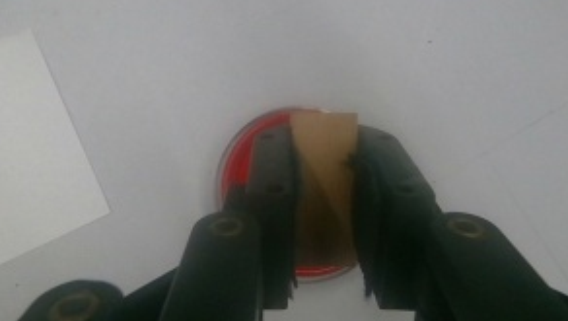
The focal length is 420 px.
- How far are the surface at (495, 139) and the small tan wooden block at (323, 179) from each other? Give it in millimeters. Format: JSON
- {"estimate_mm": 166}
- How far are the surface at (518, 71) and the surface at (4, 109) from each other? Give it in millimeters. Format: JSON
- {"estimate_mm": 267}
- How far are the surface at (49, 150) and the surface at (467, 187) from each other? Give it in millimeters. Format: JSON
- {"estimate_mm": 203}
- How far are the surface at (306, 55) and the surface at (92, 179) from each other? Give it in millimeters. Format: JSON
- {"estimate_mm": 121}
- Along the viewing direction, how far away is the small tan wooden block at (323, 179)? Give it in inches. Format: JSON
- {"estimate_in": 3.9}
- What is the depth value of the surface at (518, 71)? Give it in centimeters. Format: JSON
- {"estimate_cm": 23.9}
